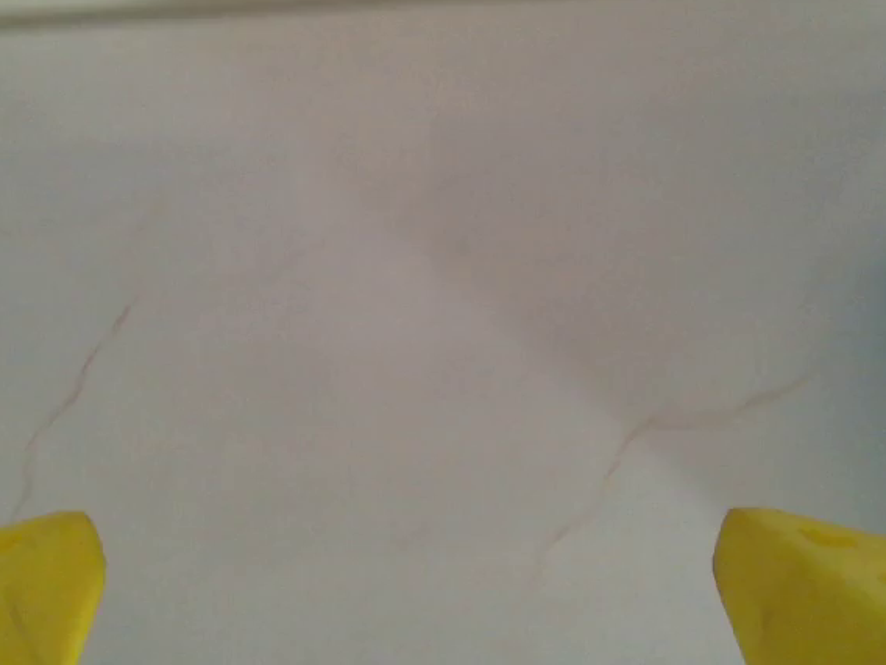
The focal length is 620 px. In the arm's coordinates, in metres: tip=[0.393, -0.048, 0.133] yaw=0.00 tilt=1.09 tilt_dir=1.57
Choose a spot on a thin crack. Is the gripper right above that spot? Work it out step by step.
Thin crack: pixel (75, 392)
Spot straight below the gripper: (410, 653)
Offset right in the image ≈ -0.129 m
Offset up in the image ≈ 0.090 m
Image right, in the arm's axes = (cos(yaw), sin(yaw)) = (cos(0.00), sin(0.00)) = (1.000, 0.000)
Image up, in the arm's axes = (-sin(yaw), cos(yaw)) = (0.000, 1.000)
Move = offset right × image right + offset up × image up = -0.129 × (1.000, 0.000) + 0.090 × (0.000, 1.000) = (-0.129, 0.090) m
New position = tip + move = (0.393, -0.048) + (-0.129, 0.090) = (0.264, 0.042) m
Distance to move = √((-0.129)² + 0.090²) = 0.157 m
Lined up (within 0.02 m)? 0.157 ≥ 0.02, so no
